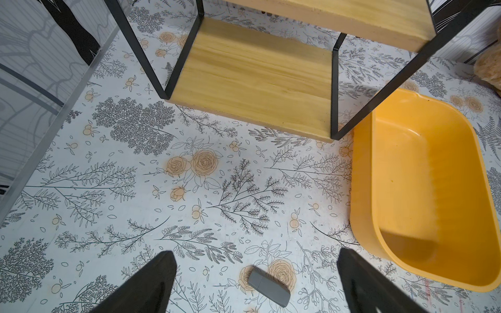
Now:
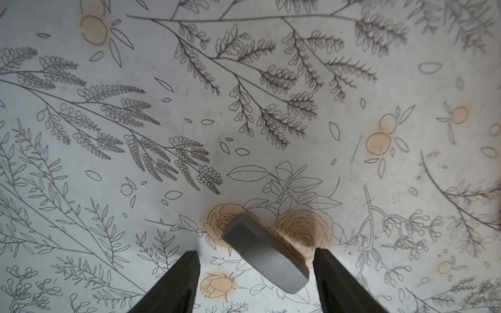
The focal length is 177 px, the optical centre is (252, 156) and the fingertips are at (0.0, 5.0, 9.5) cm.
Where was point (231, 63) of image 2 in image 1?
[238, 212]
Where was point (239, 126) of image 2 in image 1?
[244, 231]
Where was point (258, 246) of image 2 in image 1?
[264, 282]
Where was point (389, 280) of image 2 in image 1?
[330, 287]
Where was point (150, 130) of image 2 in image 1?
[214, 242]
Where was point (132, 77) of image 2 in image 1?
[207, 225]
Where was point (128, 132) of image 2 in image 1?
[206, 246]
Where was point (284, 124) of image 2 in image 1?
[260, 226]
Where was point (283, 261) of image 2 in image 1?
[276, 287]
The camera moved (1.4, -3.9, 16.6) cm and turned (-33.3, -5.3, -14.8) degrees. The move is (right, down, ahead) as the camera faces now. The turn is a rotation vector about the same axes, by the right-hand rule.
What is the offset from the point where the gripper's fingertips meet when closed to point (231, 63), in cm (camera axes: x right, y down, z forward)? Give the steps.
In image 1: (238, 212)
Lens distortion: small, but non-square pixels can throw off triangulation
Depth ≈ 7.7 cm
Right of the camera ≈ -0.9 cm
Down from the camera ≈ -3.8 cm
From the fingertips = (right, down, depth) - fingertips = (-0.9, -3.8, 7.7) - (0.0, 5.0, 9.5) = (-0.9, -8.8, -1.8) cm
Would the fingertips close on that exact spot? no
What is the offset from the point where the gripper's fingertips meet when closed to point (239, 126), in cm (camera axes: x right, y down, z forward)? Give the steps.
In image 1: (244, 231)
Lens distortion: small, but non-square pixels can throw off triangulation
Depth ≈ 8.4 cm
Right of the camera = (x - centre x) · depth / focal length = (239 - 252) · 8.4 / 177 = -0.6 cm
Down from the camera = (y - centre y) · depth / focal length = (126 - 156) · 8.4 / 177 = -1.4 cm
From the fingertips = (right, down, depth) - fingertips = (-0.6, -1.4, 8.4) - (0.0, 5.0, 9.5) = (-0.6, -6.4, -1.1) cm
Would the fingertips close on that exact spot? no
